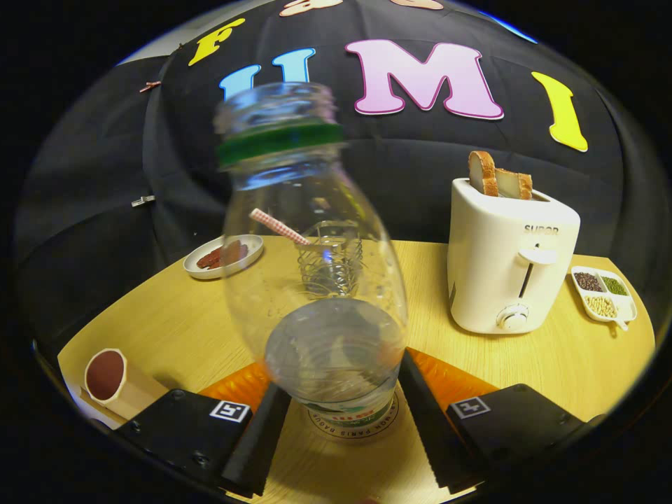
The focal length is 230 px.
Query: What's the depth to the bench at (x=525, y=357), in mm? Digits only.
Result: 146
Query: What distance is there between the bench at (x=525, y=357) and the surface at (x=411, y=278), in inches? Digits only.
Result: 8
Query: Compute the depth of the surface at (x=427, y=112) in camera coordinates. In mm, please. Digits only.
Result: 375
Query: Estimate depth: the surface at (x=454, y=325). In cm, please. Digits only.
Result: 22
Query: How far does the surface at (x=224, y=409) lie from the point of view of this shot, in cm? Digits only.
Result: 6
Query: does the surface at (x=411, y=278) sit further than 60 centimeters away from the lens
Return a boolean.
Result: False
